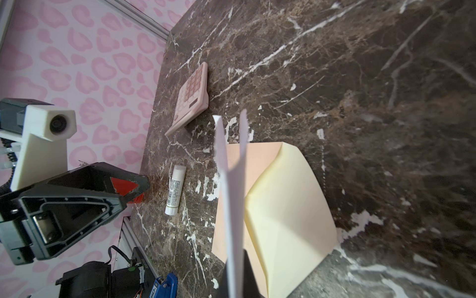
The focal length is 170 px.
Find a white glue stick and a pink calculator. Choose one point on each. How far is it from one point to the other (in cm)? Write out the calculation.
White glue stick: pixel (176, 184), depth ≈ 34.6 cm
Pink calculator: pixel (192, 100), depth ≈ 34.7 cm
Difference in the image plane ≈ 16.6 cm
Depth difference = 34.7 - 34.6 = 0.1 cm
Straight-line distance = √(difference in the image plane² + depth difference²) = √(16.6² + 0.1²) = 16.6 cm
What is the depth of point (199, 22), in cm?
45.4
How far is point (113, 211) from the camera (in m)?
0.17
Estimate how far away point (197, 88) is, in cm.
34.4
